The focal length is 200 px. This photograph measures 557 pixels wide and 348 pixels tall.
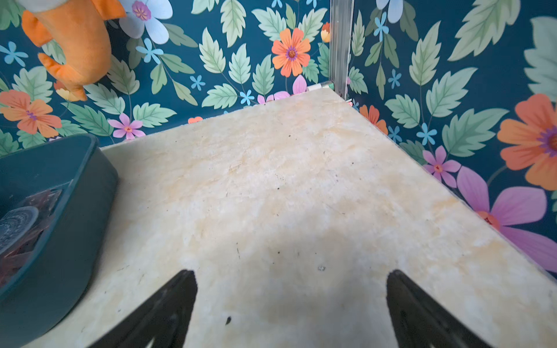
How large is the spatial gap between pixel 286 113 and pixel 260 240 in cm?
25.3

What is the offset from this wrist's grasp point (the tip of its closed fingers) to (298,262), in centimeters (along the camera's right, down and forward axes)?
(1.1, 3.4, 9.6)

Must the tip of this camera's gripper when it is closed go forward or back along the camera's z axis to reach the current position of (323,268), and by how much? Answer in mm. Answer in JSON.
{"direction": "forward", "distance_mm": 89}

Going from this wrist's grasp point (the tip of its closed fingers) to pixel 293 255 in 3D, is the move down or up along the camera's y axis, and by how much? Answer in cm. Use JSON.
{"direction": "down", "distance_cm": 3.0}

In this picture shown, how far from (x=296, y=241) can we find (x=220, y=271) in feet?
0.26

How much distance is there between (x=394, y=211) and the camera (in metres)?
0.22

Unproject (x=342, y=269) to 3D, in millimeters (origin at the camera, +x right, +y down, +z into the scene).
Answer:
(52, 87, 182)

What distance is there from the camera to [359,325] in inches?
6.03

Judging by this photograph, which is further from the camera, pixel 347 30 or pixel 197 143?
pixel 347 30

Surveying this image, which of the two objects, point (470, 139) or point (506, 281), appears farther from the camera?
point (470, 139)

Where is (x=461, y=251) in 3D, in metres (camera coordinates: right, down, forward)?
(0.165, 0.072, 0.183)

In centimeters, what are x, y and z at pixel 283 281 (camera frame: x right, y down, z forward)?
(-0.3, 9.7, 18.0)

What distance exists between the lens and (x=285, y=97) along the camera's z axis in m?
0.45

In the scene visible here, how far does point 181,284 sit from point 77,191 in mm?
225

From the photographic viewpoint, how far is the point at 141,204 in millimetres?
272

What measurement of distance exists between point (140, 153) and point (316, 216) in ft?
1.13

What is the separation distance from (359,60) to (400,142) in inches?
7.51

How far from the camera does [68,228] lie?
0.624 ft

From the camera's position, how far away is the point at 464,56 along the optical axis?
0.24 m

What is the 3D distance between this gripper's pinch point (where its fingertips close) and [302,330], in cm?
9.3

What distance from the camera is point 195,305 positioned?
176 millimetres

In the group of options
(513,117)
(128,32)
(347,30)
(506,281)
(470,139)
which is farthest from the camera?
(347,30)

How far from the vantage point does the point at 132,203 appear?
0.903 feet

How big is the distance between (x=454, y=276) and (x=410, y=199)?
0.261 feet

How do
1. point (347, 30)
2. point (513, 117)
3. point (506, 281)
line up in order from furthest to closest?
point (347, 30), point (513, 117), point (506, 281)

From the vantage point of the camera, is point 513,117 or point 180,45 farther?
point 180,45

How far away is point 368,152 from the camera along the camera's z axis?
0.29 metres
